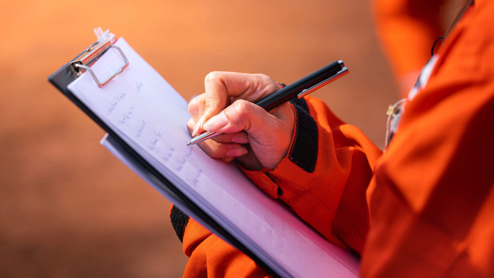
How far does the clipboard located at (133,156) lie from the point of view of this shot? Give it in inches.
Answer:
11.9 inches.
